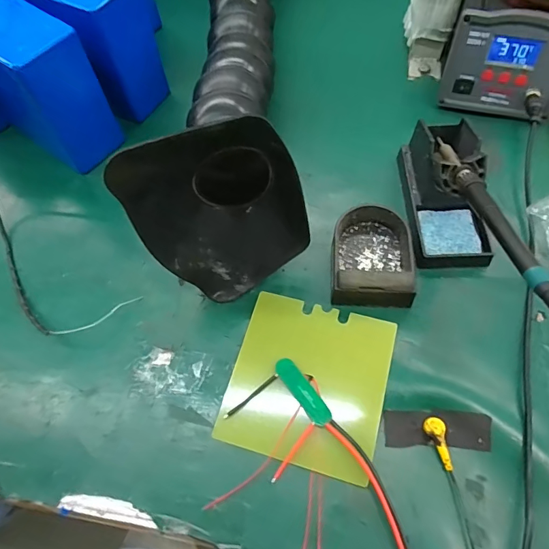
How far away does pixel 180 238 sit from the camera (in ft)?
1.22

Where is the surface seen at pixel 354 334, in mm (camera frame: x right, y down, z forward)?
(74, 55, 397)

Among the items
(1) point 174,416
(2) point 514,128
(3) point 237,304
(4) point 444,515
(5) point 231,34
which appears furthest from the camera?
(2) point 514,128

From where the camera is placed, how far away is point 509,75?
49.1 cm

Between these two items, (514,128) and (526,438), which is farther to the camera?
(514,128)

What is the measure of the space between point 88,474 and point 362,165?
1.403ft

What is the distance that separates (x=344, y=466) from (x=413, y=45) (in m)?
0.54

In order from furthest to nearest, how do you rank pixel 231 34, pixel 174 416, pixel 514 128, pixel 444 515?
pixel 514 128, pixel 231 34, pixel 174 416, pixel 444 515

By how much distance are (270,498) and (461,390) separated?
18.3 cm

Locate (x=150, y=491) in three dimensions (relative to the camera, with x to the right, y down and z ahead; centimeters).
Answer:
(-10.1, 17.7, 35.1)

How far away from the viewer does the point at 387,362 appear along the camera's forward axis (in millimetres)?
382

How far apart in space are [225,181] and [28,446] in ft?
0.99

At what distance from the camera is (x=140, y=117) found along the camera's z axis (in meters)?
0.52

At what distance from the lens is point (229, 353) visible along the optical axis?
1.312 ft

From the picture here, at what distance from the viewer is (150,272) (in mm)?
450

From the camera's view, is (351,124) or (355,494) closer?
(355,494)

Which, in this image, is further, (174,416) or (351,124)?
(351,124)

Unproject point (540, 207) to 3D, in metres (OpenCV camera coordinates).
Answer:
(0.241, -0.061, 0.389)

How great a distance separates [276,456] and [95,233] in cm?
31.0

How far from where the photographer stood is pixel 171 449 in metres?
0.36

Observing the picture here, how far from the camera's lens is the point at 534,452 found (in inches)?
13.36

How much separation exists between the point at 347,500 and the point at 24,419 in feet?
0.94

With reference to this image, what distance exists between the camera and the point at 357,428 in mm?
359
